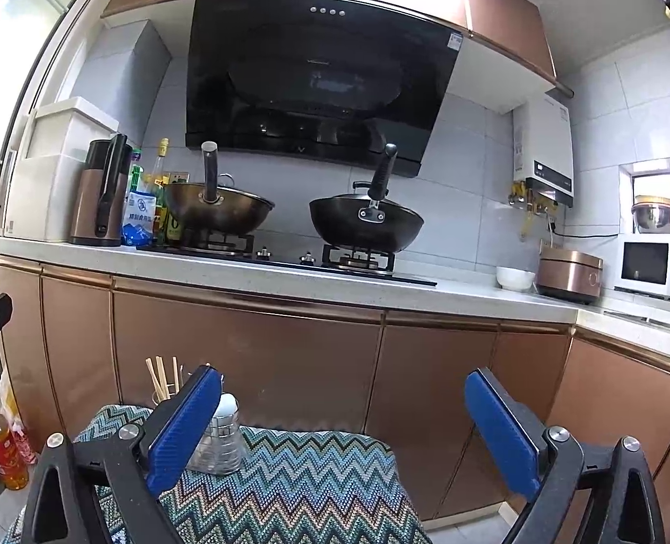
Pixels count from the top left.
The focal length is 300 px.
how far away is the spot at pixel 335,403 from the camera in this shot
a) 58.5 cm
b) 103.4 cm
a)
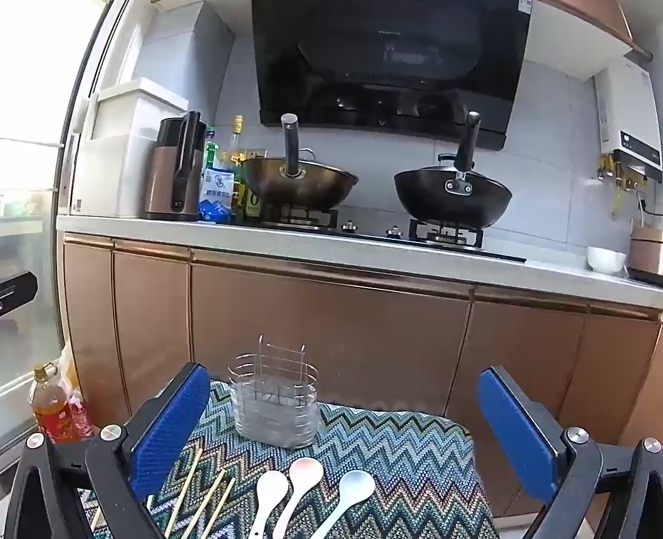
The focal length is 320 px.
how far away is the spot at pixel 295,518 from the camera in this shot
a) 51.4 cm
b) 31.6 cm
b)
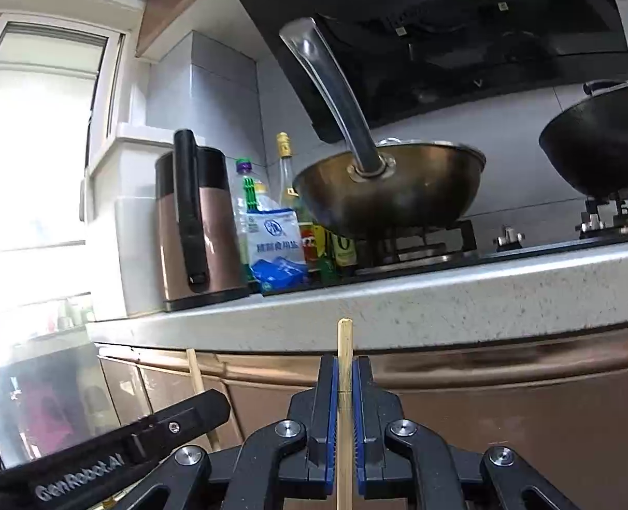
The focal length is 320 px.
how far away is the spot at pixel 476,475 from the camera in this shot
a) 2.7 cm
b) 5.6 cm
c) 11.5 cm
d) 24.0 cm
b)
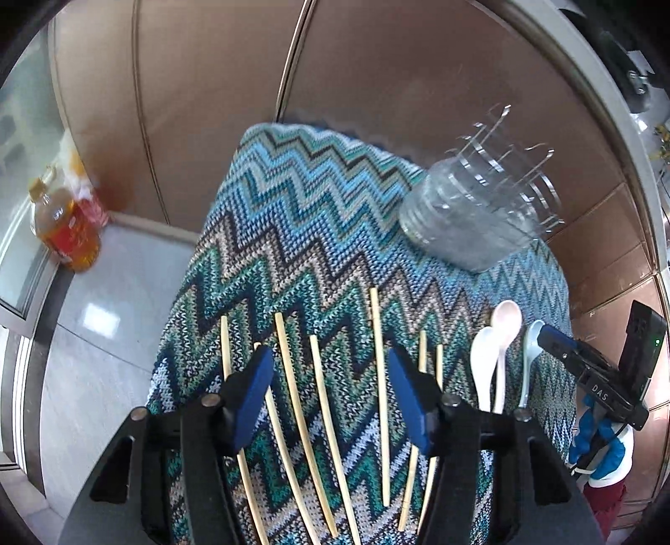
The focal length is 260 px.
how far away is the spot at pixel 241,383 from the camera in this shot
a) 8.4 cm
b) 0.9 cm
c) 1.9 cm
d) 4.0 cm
a)
